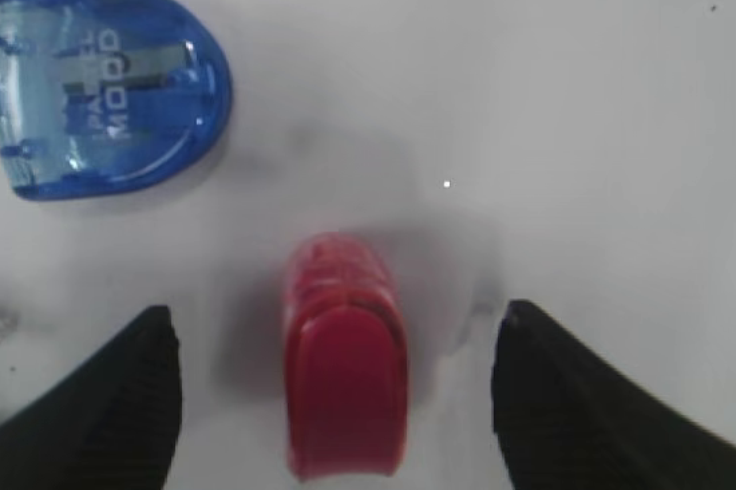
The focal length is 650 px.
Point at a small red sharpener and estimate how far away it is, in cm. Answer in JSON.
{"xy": [341, 372], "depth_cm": 9.9}
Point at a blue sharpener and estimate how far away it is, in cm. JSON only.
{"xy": [105, 90], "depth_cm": 11.0}
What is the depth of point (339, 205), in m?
0.132
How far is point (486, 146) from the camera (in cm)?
13.4
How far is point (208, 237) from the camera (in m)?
0.131
